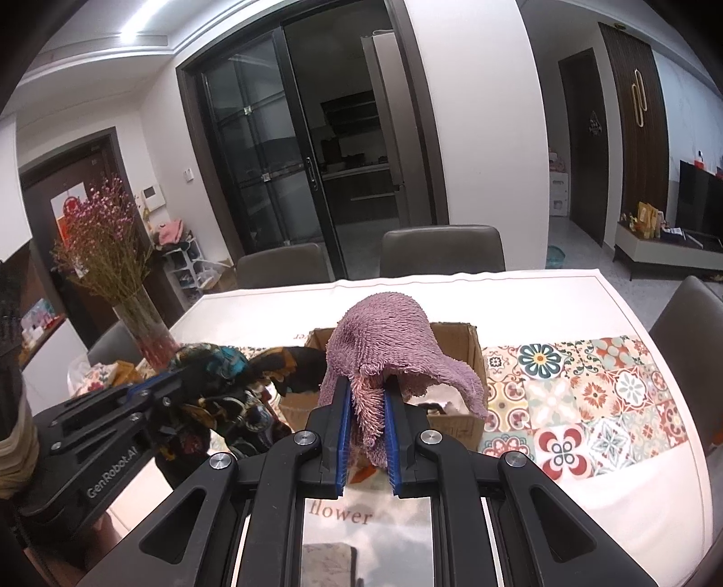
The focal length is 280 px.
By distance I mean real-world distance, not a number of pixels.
Straight-line distance, pixel x=365, y=541 to pixel x=415, y=350: 33.0 centimetres.
Relative to the camera, pixel x=227, y=99 sits at a depth of 130.3 centimetres.
Of pixel x=561, y=134 and pixel x=365, y=541, the one with the larger depth is pixel x=561, y=134.
The estimated depth of pixel x=598, y=282 from the camera is 58.3 centimetres.
From where the picture was taken, pixel x=587, y=417 is about 32.3 centimetres away.
distance from pixel x=491, y=128 to pixel x=587, y=417 is roughly 135.8 centimetres
The segment joining pixel x=598, y=282 and pixel x=227, y=99 has a length of 221.4 centimetres.
